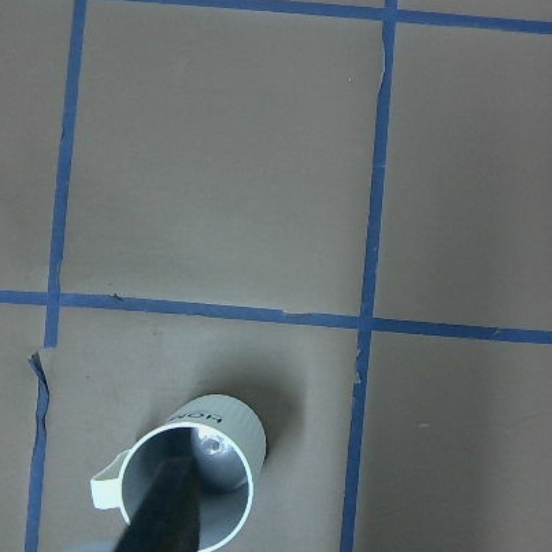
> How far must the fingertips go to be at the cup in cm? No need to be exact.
25cm
